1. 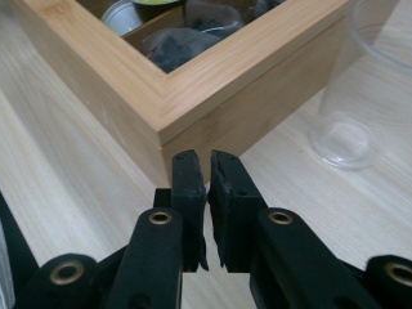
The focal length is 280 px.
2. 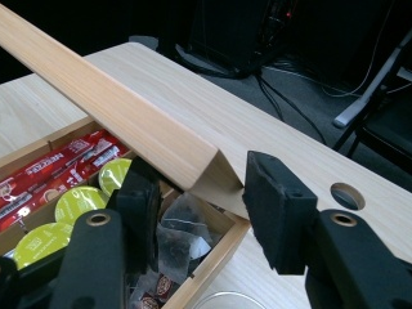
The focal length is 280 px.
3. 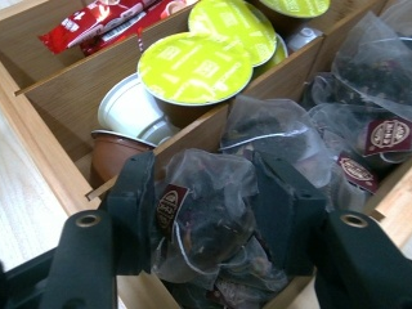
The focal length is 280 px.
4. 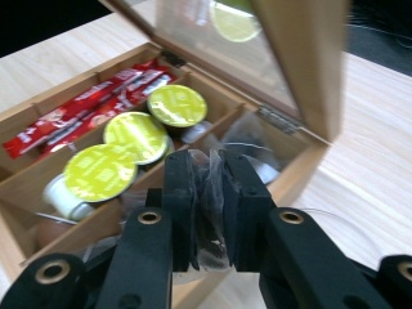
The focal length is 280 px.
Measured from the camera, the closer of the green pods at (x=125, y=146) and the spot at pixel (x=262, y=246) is the spot at pixel (x=262, y=246).
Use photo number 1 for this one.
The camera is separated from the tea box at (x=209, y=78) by 13.1 centimeters.
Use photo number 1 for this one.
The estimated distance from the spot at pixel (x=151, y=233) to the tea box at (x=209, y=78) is 8.8 centimeters.
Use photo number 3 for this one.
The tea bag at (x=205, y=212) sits 11.0 centimeters from the camera.
